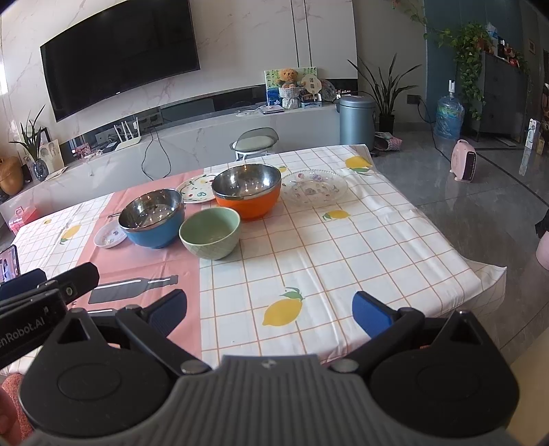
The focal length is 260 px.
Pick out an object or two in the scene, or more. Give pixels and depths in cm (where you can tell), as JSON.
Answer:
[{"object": "blue steel-lined bowl", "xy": [152, 221]}, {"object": "clear glass plate", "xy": [314, 187]}, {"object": "pale green bowl", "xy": [209, 233], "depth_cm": 41.4}, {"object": "table", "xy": [343, 240], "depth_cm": 39.3}, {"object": "pink heater", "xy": [463, 165], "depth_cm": 115.2}, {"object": "orange steel-lined bowl", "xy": [246, 191]}]

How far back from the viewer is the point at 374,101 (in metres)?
1.362

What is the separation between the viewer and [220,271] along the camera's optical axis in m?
0.369

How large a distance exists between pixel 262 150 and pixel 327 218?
41.16 inches

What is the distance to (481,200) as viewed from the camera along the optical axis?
1064 mm

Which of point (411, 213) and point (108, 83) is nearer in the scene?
point (411, 213)

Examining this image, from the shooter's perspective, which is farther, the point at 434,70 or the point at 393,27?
the point at 434,70

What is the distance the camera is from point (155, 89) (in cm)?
146.2

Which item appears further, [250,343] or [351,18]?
[351,18]

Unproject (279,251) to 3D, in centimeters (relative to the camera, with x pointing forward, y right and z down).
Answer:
(39.0, 1.3, 3.0)

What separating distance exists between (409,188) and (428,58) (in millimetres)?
1458

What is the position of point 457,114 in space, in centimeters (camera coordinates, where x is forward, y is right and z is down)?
(162.4, 162.1, -102.1)

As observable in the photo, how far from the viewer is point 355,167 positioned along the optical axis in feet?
1.907

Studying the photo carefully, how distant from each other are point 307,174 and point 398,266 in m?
0.296

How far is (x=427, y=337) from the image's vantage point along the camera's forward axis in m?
0.075

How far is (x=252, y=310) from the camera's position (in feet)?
1.018

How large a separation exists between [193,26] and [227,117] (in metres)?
0.724

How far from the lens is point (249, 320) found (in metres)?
0.299
